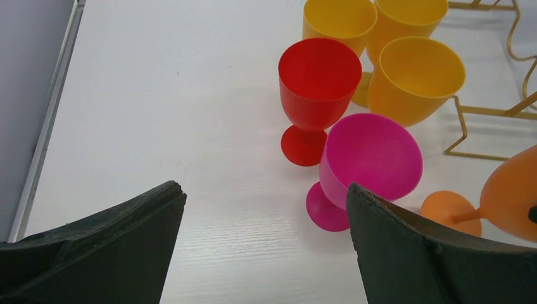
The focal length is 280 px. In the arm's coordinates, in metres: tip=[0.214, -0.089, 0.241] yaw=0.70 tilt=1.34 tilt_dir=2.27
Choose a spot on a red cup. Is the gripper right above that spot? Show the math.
Red cup: at (319, 66)
Spot straight below the gripper: (268, 245)
Offset right in the picture ≈ 0.056 m
Offset up in the picture ≈ 0.172 m
Picture right, in the arm's axes = (cos(yaw), sin(yaw)) = (cos(0.70), sin(0.70)) = (0.765, 0.644)
Picture up, in the arm's axes = (-sin(yaw), cos(yaw)) = (-0.644, 0.765)
Move = offset right × picture right + offset up × picture up = 0.056 × (0.765, 0.644) + 0.172 × (-0.644, 0.765) = (-0.068, 0.168) m
Goal = tip + move = (0.214, -0.089) + (-0.068, 0.168) = (0.146, 0.079) m
Length of the move = √((-0.068)² + 0.168²) = 0.181 m
Lined up (within 0.02 m)? 0.181 ≥ 0.02, so no
